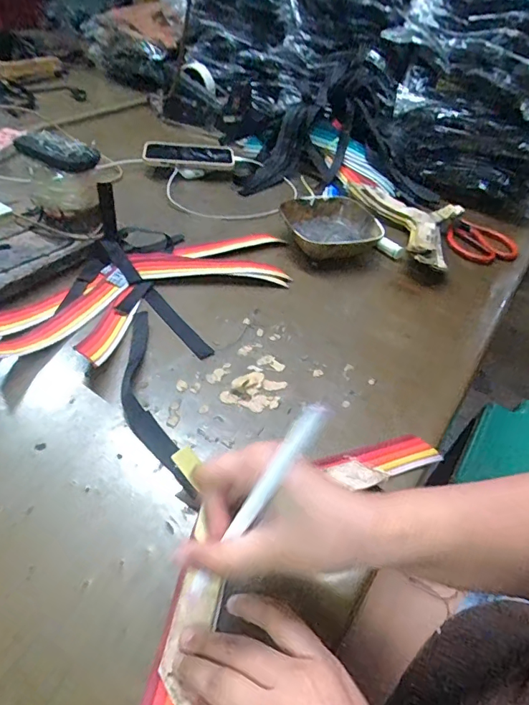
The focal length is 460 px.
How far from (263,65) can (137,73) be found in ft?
1.229

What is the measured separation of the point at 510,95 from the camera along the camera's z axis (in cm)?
64.0

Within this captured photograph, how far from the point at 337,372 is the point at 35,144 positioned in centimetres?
42.6

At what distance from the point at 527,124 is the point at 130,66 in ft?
3.026

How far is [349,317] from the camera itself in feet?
1.801

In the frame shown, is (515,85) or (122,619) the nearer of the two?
(122,619)

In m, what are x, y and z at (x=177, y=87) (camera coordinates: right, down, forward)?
(-0.174, -0.529, 0.915)

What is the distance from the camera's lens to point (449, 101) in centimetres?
70.1

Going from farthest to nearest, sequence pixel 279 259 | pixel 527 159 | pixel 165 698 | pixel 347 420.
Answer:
pixel 527 159 → pixel 279 259 → pixel 347 420 → pixel 165 698

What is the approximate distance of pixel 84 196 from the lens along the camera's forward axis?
21.45 inches

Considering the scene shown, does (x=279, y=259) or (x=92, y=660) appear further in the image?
(x=279, y=259)

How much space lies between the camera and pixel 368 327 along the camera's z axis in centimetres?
54.0

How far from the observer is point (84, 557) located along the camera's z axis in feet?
1.044

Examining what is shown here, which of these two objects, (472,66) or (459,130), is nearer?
(472,66)

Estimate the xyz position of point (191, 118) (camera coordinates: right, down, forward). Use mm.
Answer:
(-149, -479, 940)

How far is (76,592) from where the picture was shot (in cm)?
30.2

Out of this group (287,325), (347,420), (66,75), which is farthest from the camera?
(66,75)

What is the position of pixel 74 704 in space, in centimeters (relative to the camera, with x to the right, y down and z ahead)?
(-10.8, 19.9, 25.9)

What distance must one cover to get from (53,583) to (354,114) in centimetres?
80.1

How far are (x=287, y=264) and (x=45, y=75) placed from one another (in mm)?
851

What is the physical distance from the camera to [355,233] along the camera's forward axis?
663 mm

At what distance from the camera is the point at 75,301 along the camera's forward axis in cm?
52.1

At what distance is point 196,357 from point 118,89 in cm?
102.9
